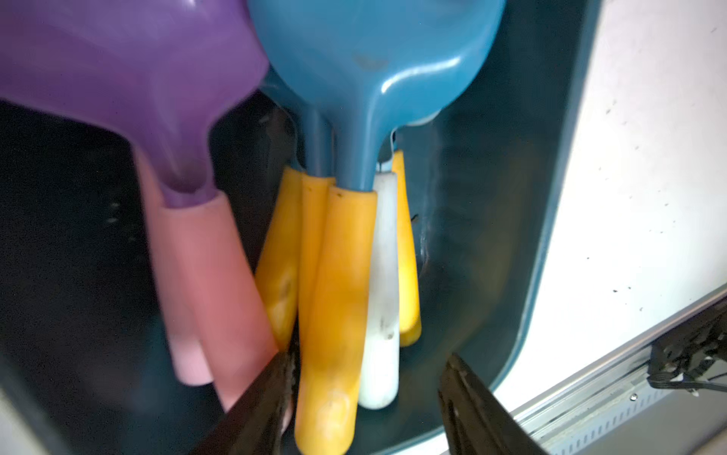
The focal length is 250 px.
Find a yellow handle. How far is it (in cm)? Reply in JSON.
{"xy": [337, 324], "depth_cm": 8.2}
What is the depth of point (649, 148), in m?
0.19
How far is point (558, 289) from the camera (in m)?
0.21
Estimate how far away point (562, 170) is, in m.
0.09
